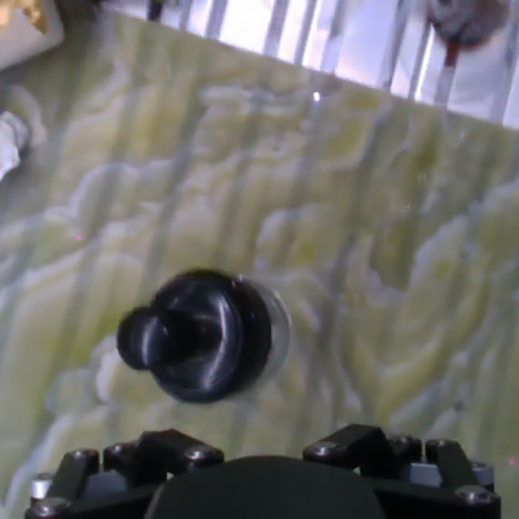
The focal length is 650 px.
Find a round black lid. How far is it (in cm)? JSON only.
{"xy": [192, 338], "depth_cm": 28.9}
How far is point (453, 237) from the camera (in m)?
0.438
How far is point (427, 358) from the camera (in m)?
0.432
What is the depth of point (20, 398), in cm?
41.1
